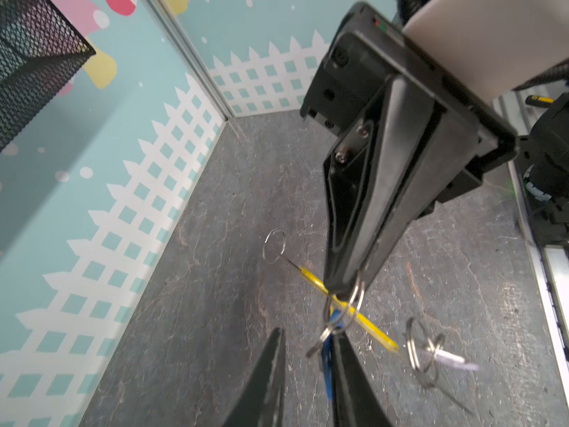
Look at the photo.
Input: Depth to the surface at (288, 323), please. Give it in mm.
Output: 407 millimetres.
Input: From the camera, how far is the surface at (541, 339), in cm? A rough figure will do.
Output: 27 centimetres.
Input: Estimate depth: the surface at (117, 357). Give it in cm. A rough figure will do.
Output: 51 centimetres.
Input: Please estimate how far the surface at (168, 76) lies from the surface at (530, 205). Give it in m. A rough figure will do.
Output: 0.81 metres.
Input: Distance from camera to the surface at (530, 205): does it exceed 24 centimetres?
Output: Yes.
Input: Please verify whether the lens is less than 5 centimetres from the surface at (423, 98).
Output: No.
